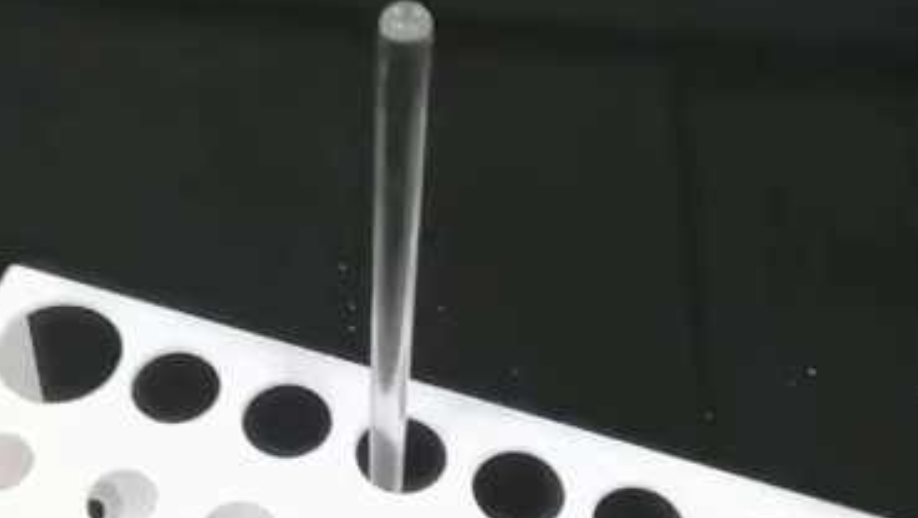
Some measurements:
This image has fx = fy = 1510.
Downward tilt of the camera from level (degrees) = 52
